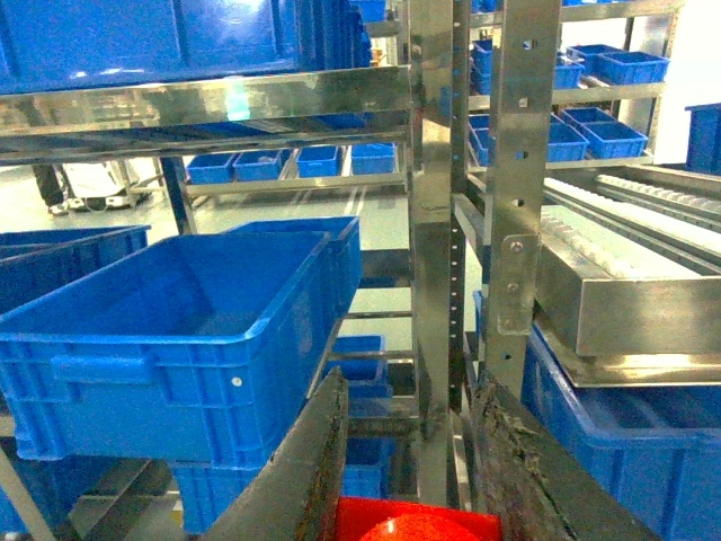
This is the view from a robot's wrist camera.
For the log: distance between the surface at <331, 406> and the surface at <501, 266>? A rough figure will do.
451 mm.
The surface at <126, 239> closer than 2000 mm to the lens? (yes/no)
Yes.
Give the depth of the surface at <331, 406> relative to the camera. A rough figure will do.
84 mm.
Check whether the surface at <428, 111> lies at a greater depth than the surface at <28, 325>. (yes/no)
No.
